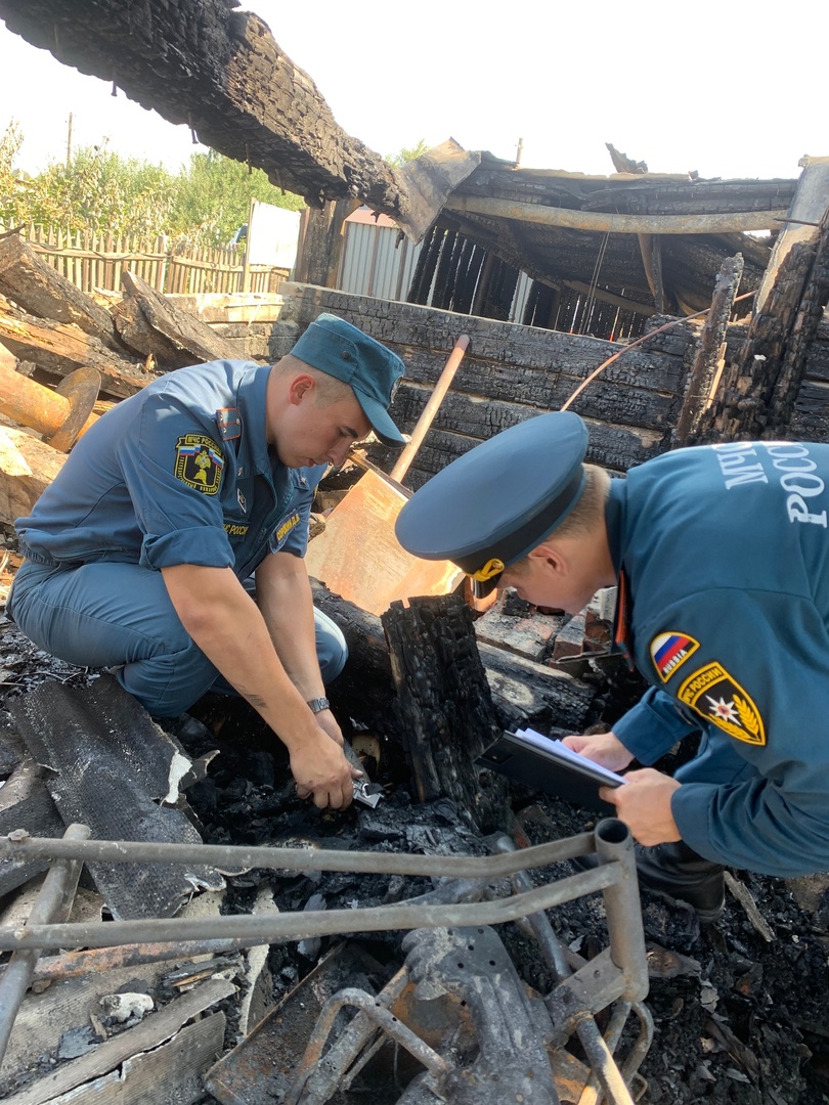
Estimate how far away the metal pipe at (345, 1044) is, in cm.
142.7
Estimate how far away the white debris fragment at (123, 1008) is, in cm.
167.6
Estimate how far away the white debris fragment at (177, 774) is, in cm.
221.7
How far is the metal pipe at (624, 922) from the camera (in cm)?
146.4
